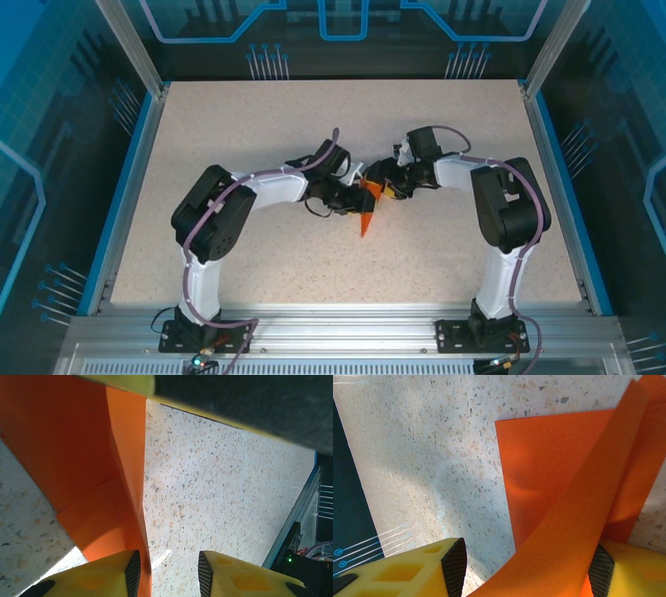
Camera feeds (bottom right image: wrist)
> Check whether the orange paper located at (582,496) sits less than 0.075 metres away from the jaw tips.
yes
